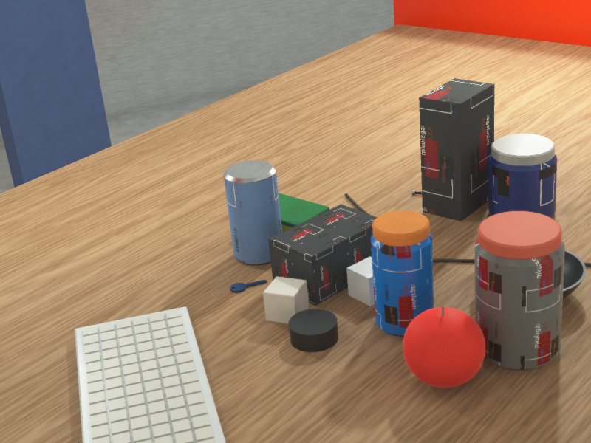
### Please report the distance between the lens and the key at (243, 286). (in millimetres)
1157 millimeters

### Please report the distance between the lens and the spot at pixel (352, 269). (in millimetres)
1101 millimeters

### Depth-wise, which is further back, the spot at pixel (317, 390) or the spot at pixel (446, 91)?
The spot at pixel (446, 91)

### What's the camera's distance to the box at (323, 250)? (in millimetres)
1091 millimeters

### Pick the farther one: the spot at pixel (299, 202) or the spot at pixel (366, 21).
The spot at pixel (366, 21)

### Please give distance of the box at (323, 250) from the can at (253, 210). (in millimetres)
126 millimeters

### Find the distance between the can at (253, 210) and the camera. (in millimetres)
1171 millimeters

